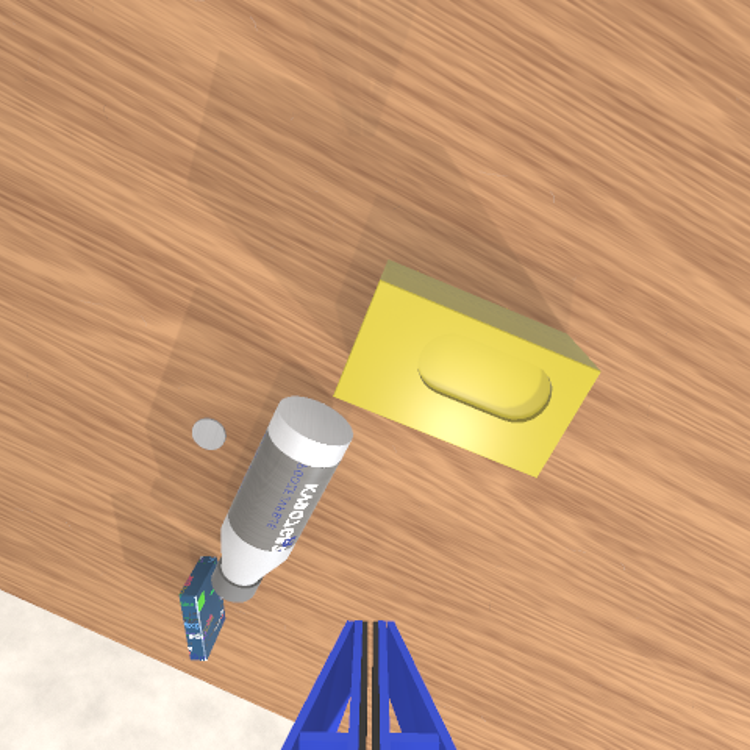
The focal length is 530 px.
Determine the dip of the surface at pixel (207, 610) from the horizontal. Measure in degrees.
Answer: 89 deg
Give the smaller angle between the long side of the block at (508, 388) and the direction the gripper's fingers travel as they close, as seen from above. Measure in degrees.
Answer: 21 deg
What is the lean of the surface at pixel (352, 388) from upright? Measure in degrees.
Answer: 90 deg
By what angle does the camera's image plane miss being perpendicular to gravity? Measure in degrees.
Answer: 21 deg
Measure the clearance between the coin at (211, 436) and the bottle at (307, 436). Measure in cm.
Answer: 3 centimeters
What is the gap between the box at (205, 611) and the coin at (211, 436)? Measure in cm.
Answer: 8 centimeters
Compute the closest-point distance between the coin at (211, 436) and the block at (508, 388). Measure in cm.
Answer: 9 centimeters
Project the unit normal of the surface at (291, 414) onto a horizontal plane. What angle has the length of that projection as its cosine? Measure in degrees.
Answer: 1 deg
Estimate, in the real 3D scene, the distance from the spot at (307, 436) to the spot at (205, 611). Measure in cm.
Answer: 16 centimeters
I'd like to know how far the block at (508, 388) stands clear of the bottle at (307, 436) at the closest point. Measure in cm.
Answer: 3 centimeters
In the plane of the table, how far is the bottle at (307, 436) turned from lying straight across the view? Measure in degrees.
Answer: 64 deg
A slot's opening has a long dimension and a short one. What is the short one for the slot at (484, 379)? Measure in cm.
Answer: 3 centimeters
